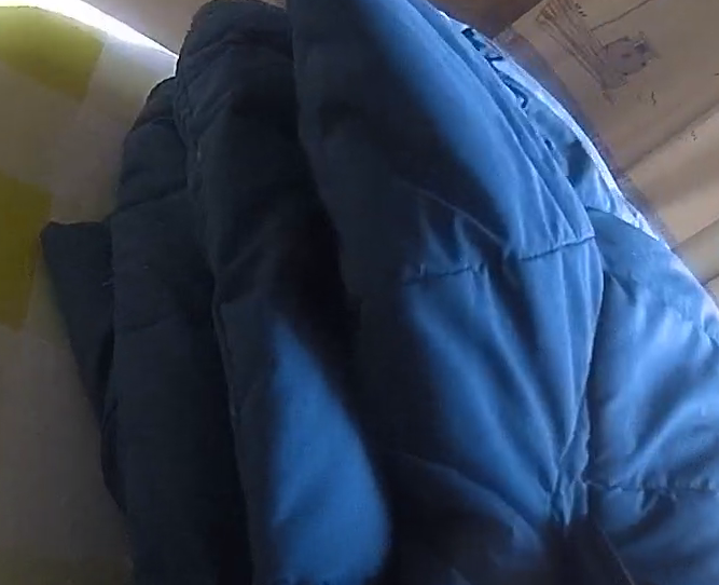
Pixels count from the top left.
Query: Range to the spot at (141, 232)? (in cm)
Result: 14.2 cm
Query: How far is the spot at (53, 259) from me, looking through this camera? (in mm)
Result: 172 mm
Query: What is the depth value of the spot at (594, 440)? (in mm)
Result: 111 mm
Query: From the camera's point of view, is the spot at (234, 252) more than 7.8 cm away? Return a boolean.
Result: True
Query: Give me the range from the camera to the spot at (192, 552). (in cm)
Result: 9.6 cm
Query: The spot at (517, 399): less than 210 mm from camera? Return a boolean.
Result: True
